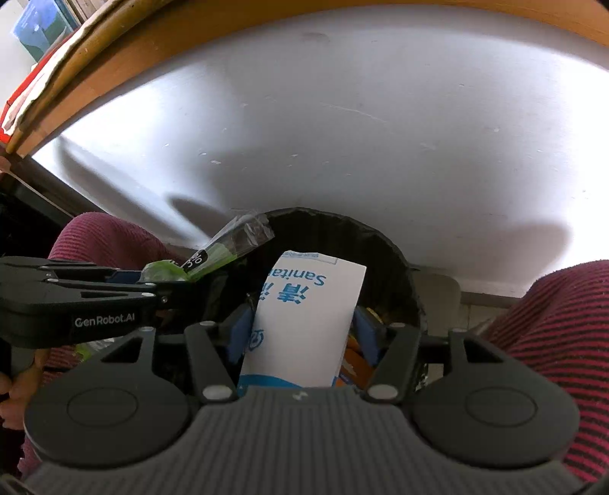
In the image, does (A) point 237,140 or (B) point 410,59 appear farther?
(A) point 237,140

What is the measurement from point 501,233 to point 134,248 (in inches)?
18.86

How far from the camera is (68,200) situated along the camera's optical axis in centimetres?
60.5

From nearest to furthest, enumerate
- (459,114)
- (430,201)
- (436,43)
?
(436,43)
(459,114)
(430,201)

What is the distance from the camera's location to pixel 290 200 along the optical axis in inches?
15.06

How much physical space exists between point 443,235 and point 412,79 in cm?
23.3

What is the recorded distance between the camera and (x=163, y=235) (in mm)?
761

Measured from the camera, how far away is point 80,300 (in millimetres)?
93

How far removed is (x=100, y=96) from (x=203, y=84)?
16.5 cm

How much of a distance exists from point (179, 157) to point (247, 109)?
16.2 centimetres

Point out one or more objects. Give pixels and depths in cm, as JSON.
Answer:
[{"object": "white sanitary packet", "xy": [305, 316], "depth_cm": 13.7}]

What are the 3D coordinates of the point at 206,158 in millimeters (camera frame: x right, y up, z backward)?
(-124, 110, -342)

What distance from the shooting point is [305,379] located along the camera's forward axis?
11.9 cm

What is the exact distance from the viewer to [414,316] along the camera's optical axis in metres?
0.22

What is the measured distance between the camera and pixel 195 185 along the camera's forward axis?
16.51 inches

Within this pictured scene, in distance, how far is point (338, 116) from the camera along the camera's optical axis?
0.746 feet

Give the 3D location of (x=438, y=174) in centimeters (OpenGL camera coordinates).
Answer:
(13.5, 6.8, -25.2)

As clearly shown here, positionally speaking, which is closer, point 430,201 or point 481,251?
point 430,201
